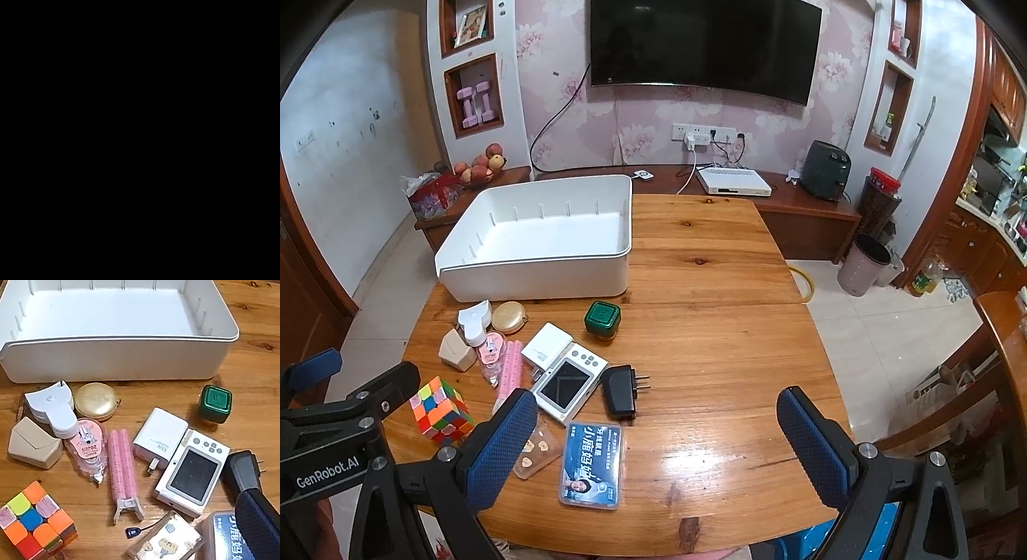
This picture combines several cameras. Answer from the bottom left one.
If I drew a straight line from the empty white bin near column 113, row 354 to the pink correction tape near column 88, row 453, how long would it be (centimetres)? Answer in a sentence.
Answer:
Taking depth into account, the empty white bin near column 113, row 354 and the pink correction tape near column 88, row 453 are 12cm apart.
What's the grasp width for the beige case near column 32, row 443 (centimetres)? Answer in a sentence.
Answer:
The real width of the beige case near column 32, row 443 is roughly 4cm.
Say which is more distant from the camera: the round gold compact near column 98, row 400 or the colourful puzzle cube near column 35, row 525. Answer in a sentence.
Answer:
Comparing the colourful puzzle cube near column 35, row 525 and the round gold compact near column 98, row 400, the more distant object is the round gold compact.
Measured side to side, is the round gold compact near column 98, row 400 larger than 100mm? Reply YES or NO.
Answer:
NO
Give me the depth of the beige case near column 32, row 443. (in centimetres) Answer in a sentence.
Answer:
The beige case near column 32, row 443 is at a depth of 31cm.
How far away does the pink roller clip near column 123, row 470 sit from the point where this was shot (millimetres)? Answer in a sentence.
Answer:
Seen from the camera, the pink roller clip near column 123, row 470 lies at a depth of 301mm.
